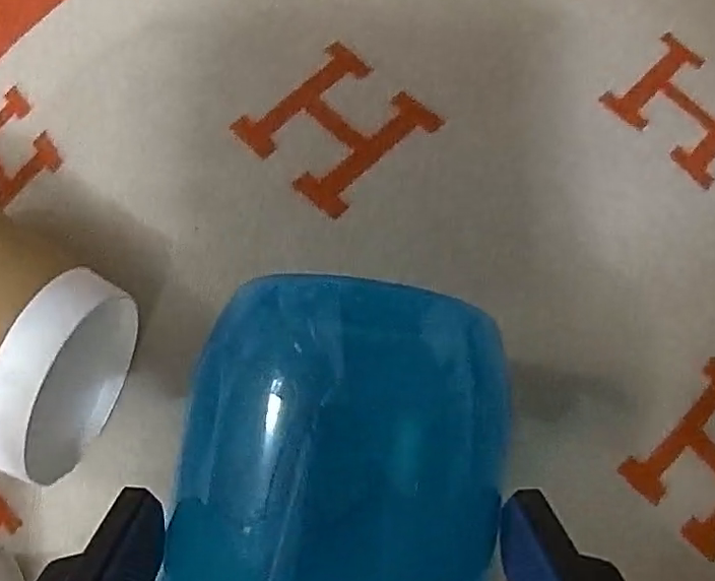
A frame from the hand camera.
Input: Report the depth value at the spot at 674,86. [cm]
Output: 19.3
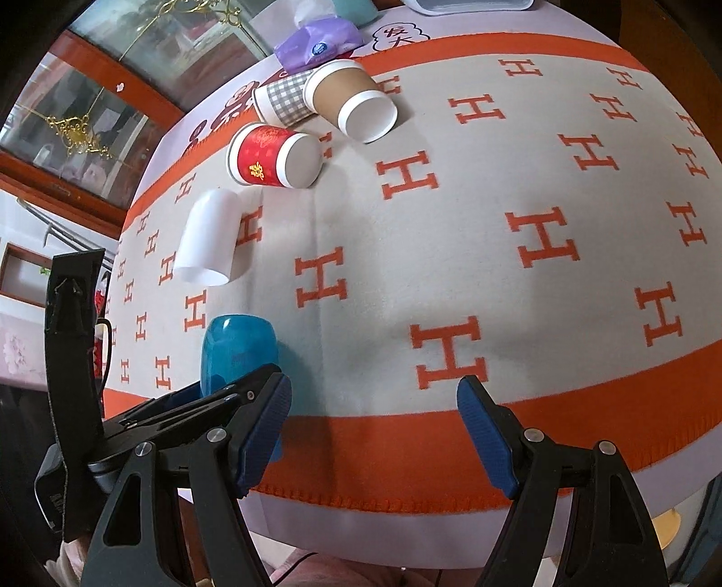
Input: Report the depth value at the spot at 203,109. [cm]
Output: 47.9
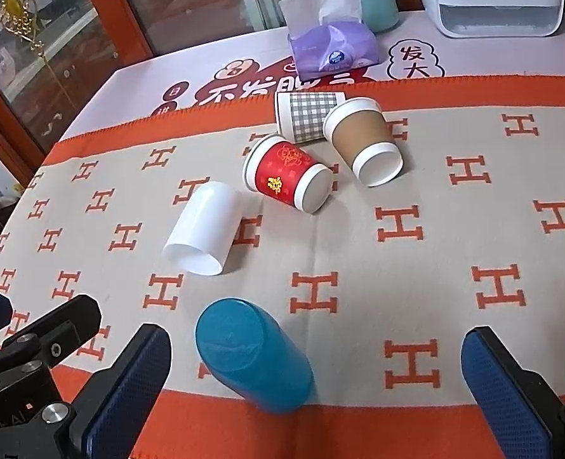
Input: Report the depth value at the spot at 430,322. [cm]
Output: 33.2
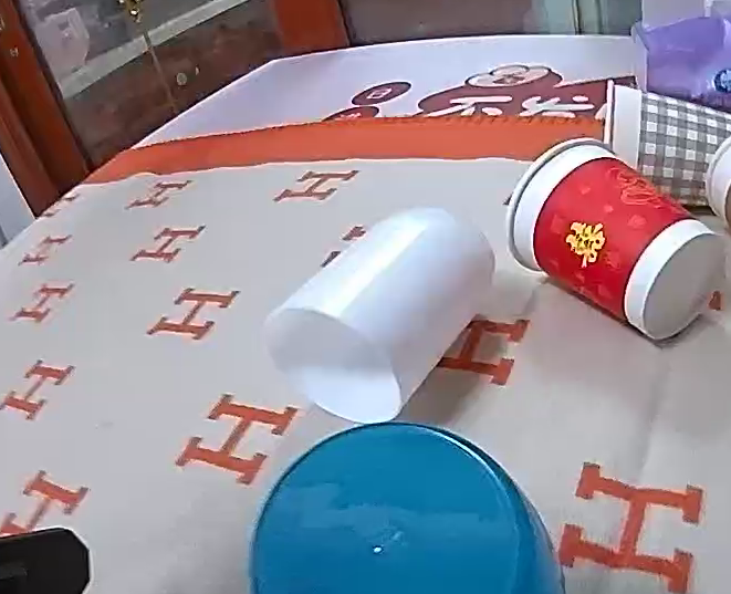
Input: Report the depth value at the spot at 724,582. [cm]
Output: 18.7
